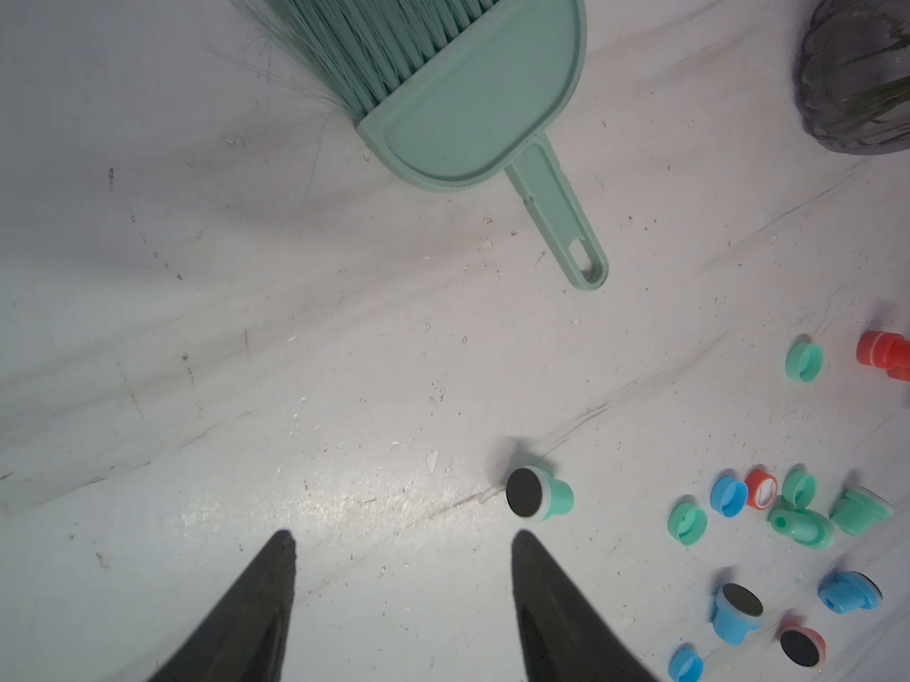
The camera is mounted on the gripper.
If a robot that mixes up left and right were told to grab the one on the right in this view, which of the green brush seen at (453, 77) or the red-rimmed cap seen at (760, 481) would it grab? the green brush
Which direction, left or right, in the camera's frame, would you tell someone to slide the gripper so it sits level with the red-rimmed cap seen at (760, 481) side to side? right
